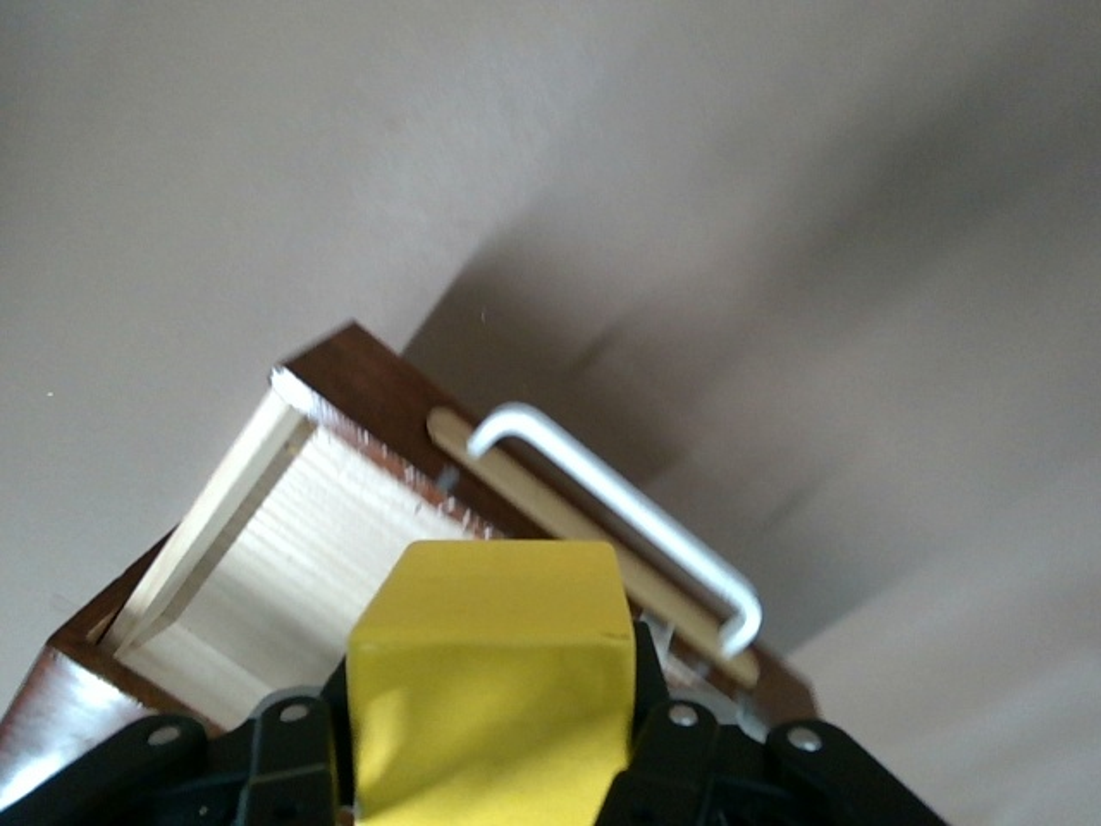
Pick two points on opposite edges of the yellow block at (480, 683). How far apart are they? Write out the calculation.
Real size ≈ 5.1 cm
Endpoints: (348, 683), (633, 683)
Apparent size = 633 − 348 = 285 px
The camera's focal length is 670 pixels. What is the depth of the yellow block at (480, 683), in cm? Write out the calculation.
Distance = focal length × real size ÷ apparent size = 670 × 5.1 ÷ 285 = 12.0 cm
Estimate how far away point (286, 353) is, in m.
0.46
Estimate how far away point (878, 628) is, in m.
0.47
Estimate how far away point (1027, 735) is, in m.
0.49
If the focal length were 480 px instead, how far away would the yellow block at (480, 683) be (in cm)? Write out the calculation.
Distance = focal length × real size ÷ apparent size = 480 × 5.1 ÷ 285 = 8.6 cm
